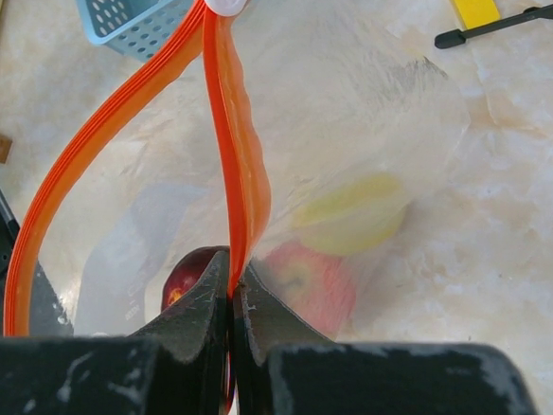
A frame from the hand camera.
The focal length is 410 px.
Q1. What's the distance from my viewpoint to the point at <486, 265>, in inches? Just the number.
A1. 13.2

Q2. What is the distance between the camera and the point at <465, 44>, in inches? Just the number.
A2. 13.9

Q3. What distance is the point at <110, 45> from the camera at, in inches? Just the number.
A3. 14.4

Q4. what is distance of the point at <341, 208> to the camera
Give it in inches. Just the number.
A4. 14.9

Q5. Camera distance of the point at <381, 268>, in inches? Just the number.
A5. 14.1

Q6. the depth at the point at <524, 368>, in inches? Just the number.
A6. 12.8

